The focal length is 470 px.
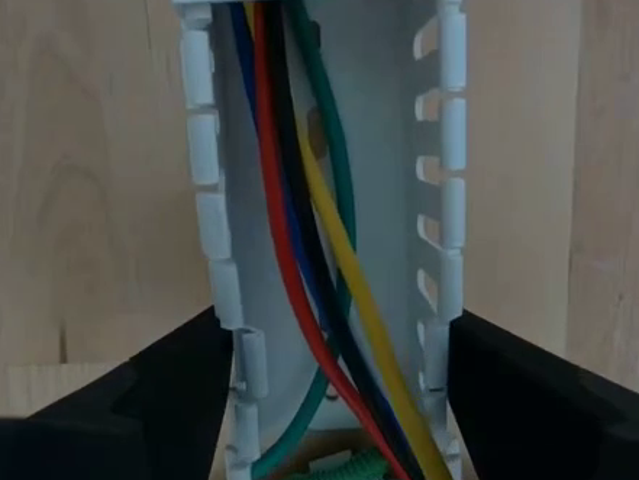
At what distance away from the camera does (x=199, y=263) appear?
13.6 centimetres

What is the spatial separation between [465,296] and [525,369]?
0.07m

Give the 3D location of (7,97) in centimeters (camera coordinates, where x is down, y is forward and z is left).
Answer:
(-4.0, 12.7, 8.9)

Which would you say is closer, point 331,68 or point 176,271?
point 331,68

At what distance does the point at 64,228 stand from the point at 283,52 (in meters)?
0.08

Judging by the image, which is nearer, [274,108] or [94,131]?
[274,108]

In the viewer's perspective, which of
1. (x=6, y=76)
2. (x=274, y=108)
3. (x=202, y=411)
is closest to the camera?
(x=202, y=411)

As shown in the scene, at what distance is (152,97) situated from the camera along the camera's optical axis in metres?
0.13

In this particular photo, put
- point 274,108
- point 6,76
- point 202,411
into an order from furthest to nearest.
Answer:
point 6,76 > point 274,108 > point 202,411

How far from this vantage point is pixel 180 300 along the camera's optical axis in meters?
0.14

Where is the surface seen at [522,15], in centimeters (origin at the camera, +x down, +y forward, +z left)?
(-6.0, 12.9, -5.4)

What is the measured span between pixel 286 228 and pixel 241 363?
2.9 cm

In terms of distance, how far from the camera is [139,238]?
0.442 ft

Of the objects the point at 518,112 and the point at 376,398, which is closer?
the point at 376,398

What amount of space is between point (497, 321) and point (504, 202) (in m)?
0.04

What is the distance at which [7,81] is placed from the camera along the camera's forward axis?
0.13 m

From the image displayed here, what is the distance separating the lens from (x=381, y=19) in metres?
0.11

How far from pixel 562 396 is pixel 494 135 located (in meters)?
0.09

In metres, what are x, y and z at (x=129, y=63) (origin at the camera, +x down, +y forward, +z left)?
(-0.049, 0.128, 0.053)

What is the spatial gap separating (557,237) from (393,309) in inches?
2.08

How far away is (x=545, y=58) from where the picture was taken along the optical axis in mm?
130

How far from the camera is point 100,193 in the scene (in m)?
0.13

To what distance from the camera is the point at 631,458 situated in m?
0.05
